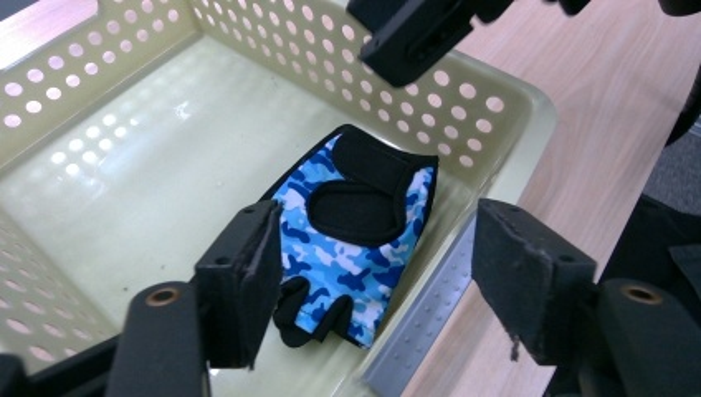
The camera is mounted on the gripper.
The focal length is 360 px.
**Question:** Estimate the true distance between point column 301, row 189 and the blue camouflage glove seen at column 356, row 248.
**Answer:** It comes to 48 mm.

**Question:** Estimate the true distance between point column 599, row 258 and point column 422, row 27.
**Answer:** It comes to 172 mm.

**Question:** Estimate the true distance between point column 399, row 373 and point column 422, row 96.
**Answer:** It comes to 148 mm.

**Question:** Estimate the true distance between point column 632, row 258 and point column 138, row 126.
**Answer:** It comes to 411 mm.

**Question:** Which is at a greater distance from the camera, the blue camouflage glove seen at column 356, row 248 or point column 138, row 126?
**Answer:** I'd go with point column 138, row 126.

